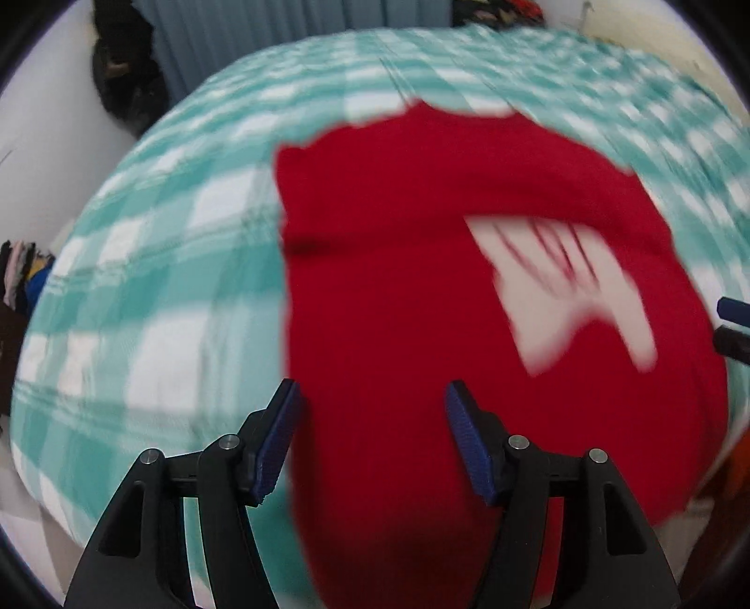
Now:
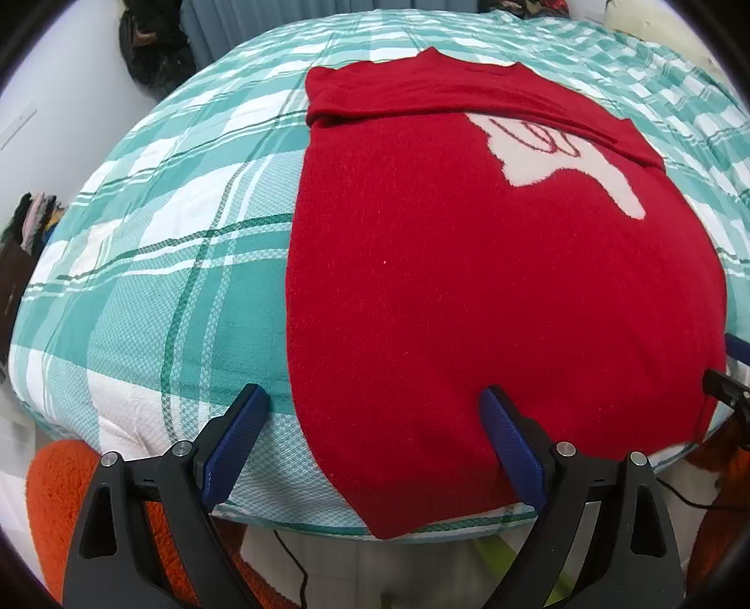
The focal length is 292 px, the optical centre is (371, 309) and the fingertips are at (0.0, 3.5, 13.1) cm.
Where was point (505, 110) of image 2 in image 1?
[513, 213]
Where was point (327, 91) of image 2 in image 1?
[302, 194]
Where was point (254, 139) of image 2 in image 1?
[222, 258]
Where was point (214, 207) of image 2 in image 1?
[195, 384]
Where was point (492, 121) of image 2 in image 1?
[498, 234]
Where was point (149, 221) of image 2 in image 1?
[128, 372]
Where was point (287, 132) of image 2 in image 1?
[260, 258]
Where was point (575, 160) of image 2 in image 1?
[591, 290]
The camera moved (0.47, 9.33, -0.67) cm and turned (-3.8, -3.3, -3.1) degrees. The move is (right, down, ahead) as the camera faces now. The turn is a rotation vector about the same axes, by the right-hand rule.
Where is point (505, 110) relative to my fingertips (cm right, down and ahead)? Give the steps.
Same point in image 1: (513, 213)
Lens distortion: too large to triangulate
Estimated depth ~ 18.7 cm
Right of the camera ~ 11.6 cm
Down from the camera ~ -17.1 cm
Offset = (right, down, depth) - fingertips = (11.6, -17.1, 18.7) - (0.0, 3.5, 13.1) = (11.6, -20.6, 5.6) cm
Is that point where the fingertips would close? no
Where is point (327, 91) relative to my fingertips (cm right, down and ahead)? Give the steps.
Same point in image 1: (302, 194)
Lens distortion: too large to triangulate
Estimated depth ~ 21.2 cm
Right of the camera ~ -4.0 cm
Down from the camera ~ -20.3 cm
Offset = (right, down, depth) - fingertips = (-4.0, -20.3, 21.2) - (0.0, 3.5, 13.1) = (-4.0, -23.8, 8.1) cm
Is that point where the fingertips would close? no
